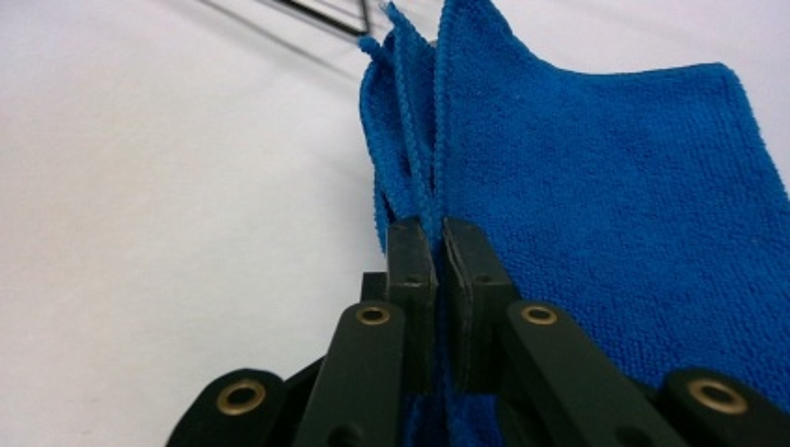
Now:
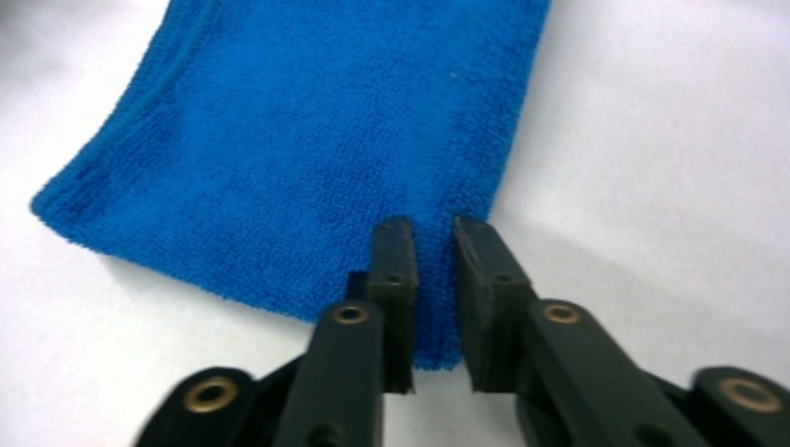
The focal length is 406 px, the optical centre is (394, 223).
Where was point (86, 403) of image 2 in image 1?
out of view
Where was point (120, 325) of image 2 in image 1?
out of view
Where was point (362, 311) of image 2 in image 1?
on the gripper
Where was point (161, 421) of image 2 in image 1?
on the gripper
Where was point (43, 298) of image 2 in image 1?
out of view
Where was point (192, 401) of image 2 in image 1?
on the gripper
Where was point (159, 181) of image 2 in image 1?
out of view
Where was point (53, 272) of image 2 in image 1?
out of view
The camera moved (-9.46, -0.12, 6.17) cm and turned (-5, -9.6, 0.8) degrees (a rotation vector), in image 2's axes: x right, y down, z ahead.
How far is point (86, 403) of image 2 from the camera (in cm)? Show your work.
In image 1: out of view, so can't triangulate
Estimated depth ≈ 12.8 cm
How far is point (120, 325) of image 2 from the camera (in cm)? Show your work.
In image 1: out of view, so can't triangulate
Estimated depth ≈ 13.7 cm
